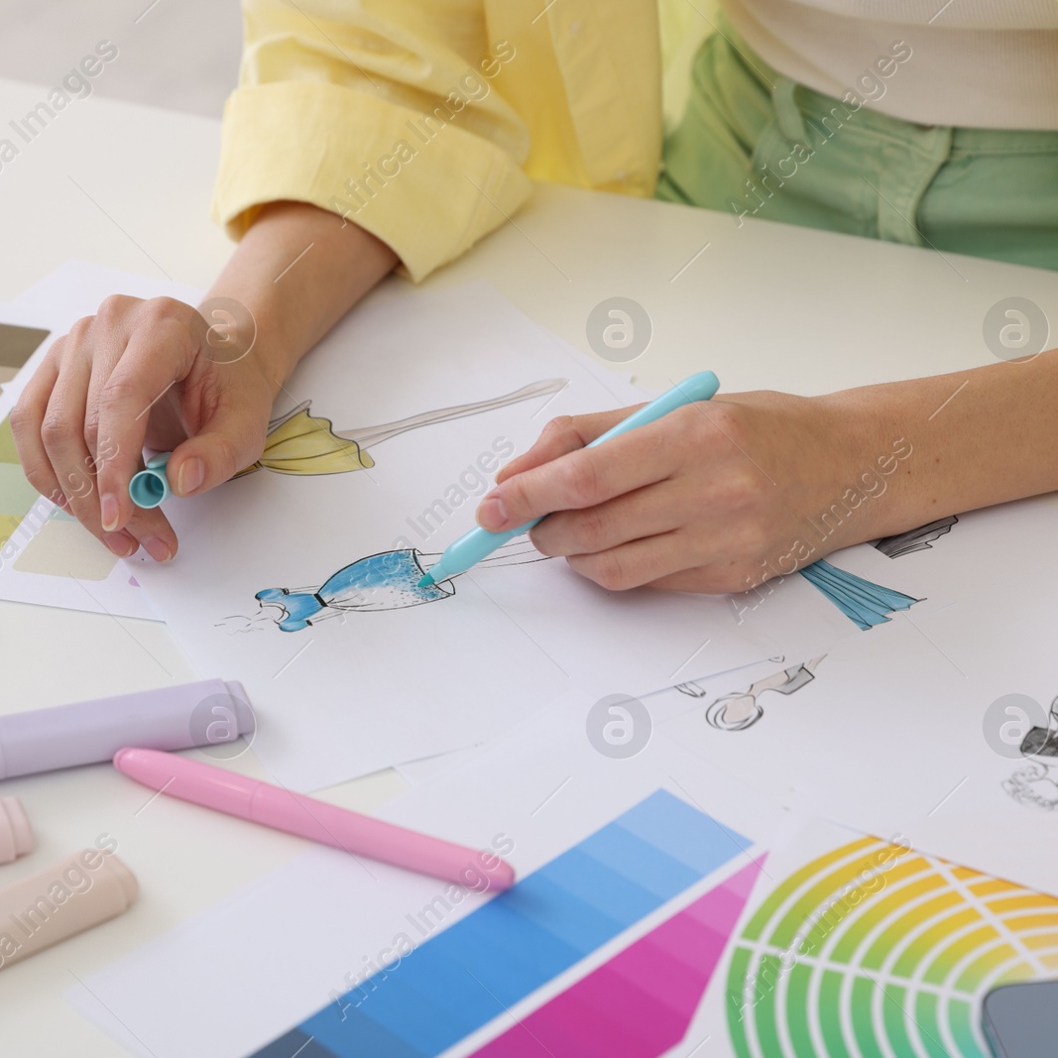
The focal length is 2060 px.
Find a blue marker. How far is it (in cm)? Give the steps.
Position in the image: (635, 419)
Endpoints: (418, 584), (711, 372)
Apparent span = √((711 - 418)² + (584 - 372)²) = 362 px
Actual span ≈ 13.0 cm
Depth = focal length × actual span / apparent span = 2060 × 13.0 / 362 = 74.0 cm
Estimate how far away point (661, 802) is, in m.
0.671
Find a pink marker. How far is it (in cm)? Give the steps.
Position in the image: (314, 820)
Endpoints: (114, 757), (514, 881)
Apparent span = √((514 - 114)² + (881 - 757)²) = 419 px
Actual span ≈ 13.4 cm
Depth = focal length × actual span / apparent span = 2060 × 13.4 / 419 = 65.9 cm
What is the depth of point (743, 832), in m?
0.663
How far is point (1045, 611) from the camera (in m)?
0.736
